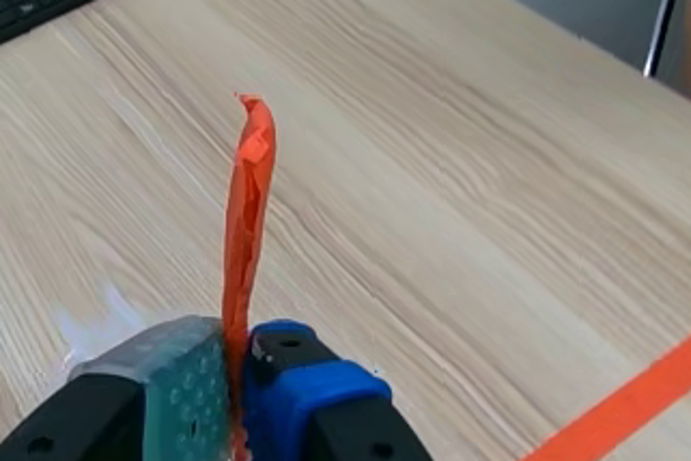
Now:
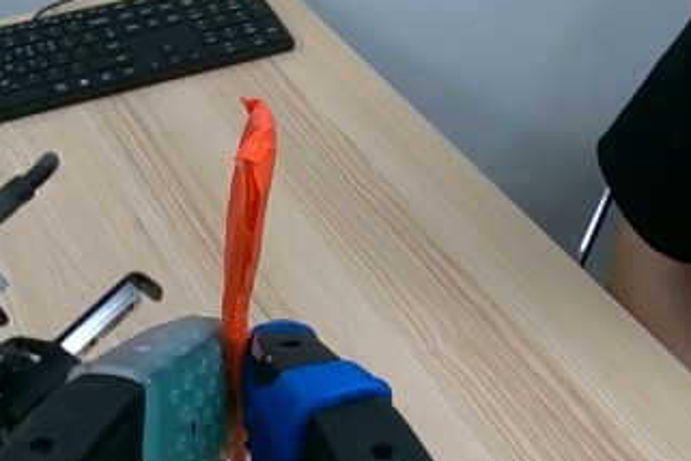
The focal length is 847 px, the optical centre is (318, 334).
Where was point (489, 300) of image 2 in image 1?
[533, 128]
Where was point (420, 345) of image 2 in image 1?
[457, 193]
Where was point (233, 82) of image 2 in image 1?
out of view
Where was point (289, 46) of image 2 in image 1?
out of view
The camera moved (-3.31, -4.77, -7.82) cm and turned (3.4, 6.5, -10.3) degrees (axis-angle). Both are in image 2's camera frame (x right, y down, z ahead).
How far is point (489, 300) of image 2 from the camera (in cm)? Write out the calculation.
In image 1: (533, 128)
Lens distortion: small
Corrected for the turn = (533, 128) rotated by (-3.4, -6.5, 10.3) degrees = (459, 216)
Parallax in y = 216 − 300 = -84 px
Pixels from centre = 216 − 334 = -118 px
Depth = (focal length × move down − pixels from centre × move ahead) ÷ parallax = (847 × (-4.77) − (-118) × (-7.82)) ÷ (-84) = (-4040.19 − 922.76) ÷ (-84) = -4962.95 ÷ (-84) = 59.1 cm
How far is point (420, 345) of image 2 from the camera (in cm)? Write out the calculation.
In image 1: (457, 193)
Lens distortion: small
Corrected for the turn = (457, 193) rotated by (-3.4, -6.5, 10.3) degrees = (377, 263)
Parallax in y = 263 − 345 = -82 px
Pixels from centre = 263 − 334 = -71 px
Depth = (focal length × move down − pixels from centre × move ahead) ÷ parallax = (847 × (-4.77) − (-71) × (-7.82)) ÷ (-82) = (-4040.19 − 555.22) ÷ (-82) = -4595.41 ÷ (-82) = 56.0 cm
